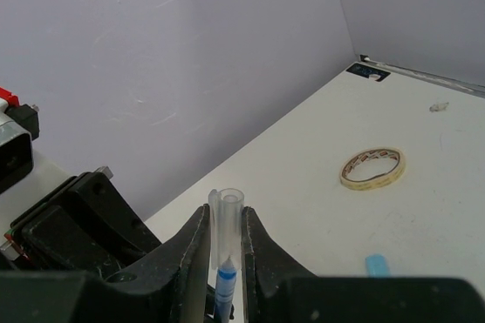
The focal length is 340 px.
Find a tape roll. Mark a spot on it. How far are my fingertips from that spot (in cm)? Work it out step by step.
Where the fingertips would meet: at (227, 216), depth: about 14.9 cm
Tape roll: at (384, 179), depth: about 53.7 cm
Ahead = object depth - fingertip depth = 53.7 - 14.9 = 38.8 cm
Right of the fingertips: about 23.1 cm
Down from the fingertips: about -1.4 cm
Distance = sqrt(ahead^2 + right^2 + down^2) = sqrt(38.8^2 + 23.1^2 + (-1.4)^2) = 45.2 cm
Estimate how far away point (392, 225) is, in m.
0.49
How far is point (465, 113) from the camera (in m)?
0.57
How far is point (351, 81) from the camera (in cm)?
76.3
